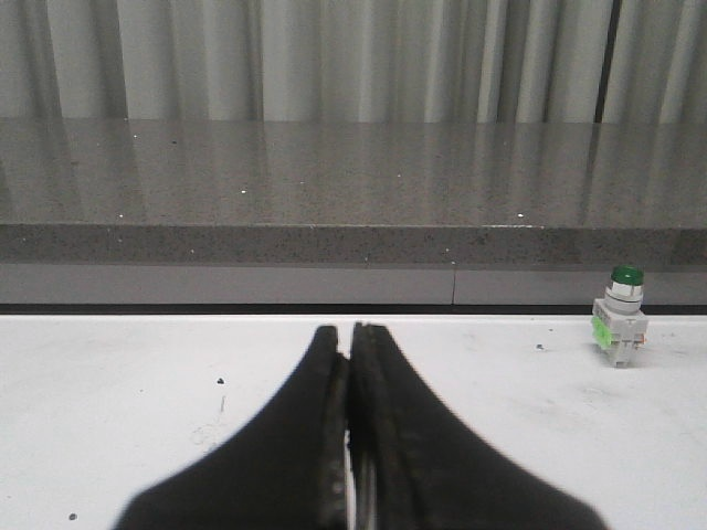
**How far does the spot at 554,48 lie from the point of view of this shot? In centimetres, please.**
108.0 cm

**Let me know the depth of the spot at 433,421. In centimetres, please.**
8.1 cm

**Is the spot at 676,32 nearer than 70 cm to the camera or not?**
No

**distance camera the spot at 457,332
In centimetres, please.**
51.0 cm

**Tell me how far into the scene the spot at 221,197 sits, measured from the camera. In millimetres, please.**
591 mm

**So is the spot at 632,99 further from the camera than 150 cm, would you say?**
No

